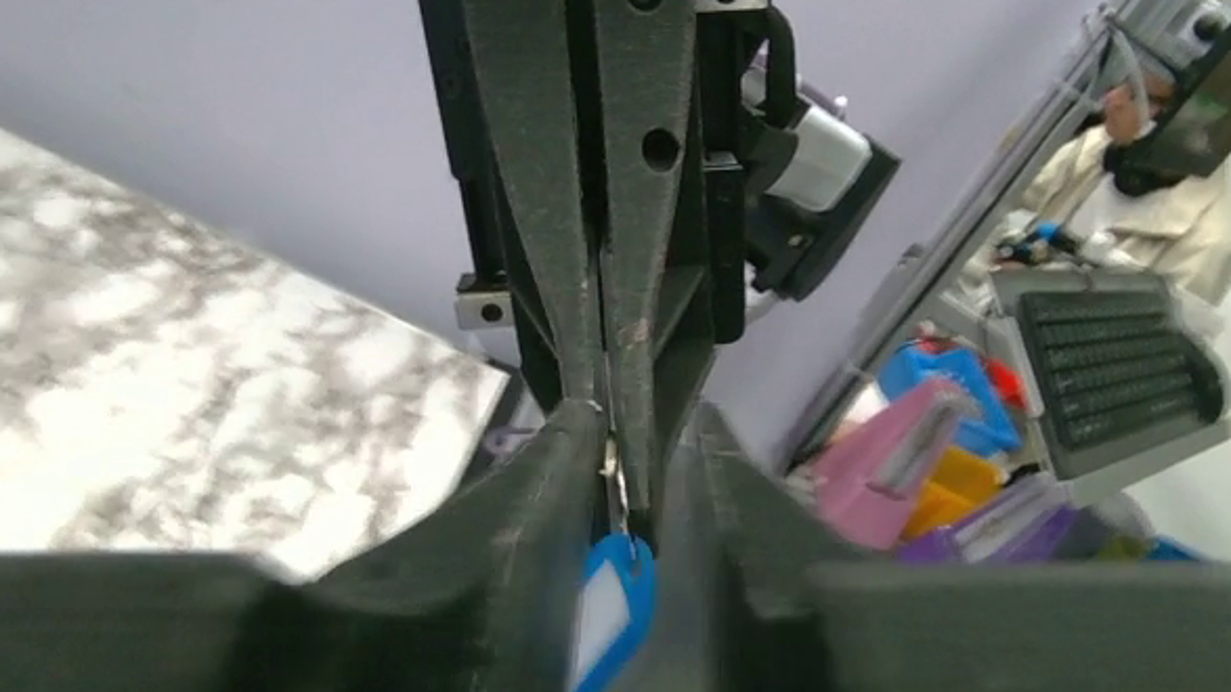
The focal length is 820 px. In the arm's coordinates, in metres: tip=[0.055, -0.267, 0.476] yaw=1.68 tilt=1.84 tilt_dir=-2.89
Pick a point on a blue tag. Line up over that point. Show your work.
Blue tag: pixel (617, 600)
Where the gripper would land: (624, 448)
Gap right in the picture ≈ 0.008 m
Gap up in the picture ≈ -0.019 m
Picture right, in the arm's axes = (cos(yaw), sin(yaw)) = (cos(1.68), sin(1.68)) = (-0.109, 0.994)
Picture up, in the arm's axes = (-sin(yaw), cos(yaw)) = (-0.994, -0.109)
Move = gap right × picture right + gap up × picture up = 0.008 × (-0.109, 0.994) + (-0.019) × (-0.994, -0.109) = (0.018, 0.010) m
New position = tip + move = (0.055, -0.267) + (0.018, 0.010) = (0.073, -0.257) m
Length of the move = √(0.018² + 0.010²) = 0.021 m
Lined up before the move (within 0.02 m)? 0.021 ≥ 0.02, so no
